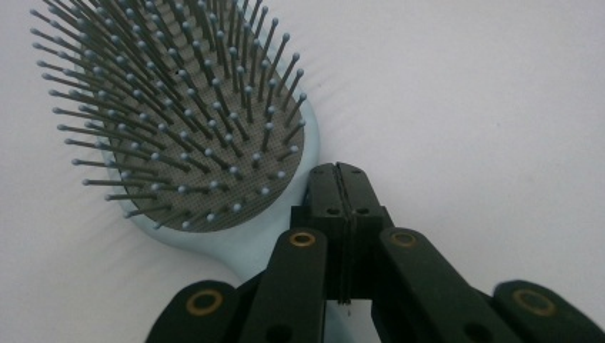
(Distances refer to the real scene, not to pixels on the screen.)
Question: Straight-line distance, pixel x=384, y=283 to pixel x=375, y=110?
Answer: Around 3 inches.

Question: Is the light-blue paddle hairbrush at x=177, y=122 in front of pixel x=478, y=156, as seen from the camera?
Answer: Yep.

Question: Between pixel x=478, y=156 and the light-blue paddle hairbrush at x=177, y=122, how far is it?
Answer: Around 4 inches.

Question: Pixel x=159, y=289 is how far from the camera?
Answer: Around 4 inches.

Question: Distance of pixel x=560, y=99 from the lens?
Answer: Around 5 inches.

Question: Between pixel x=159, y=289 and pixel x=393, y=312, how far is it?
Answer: Around 3 inches.

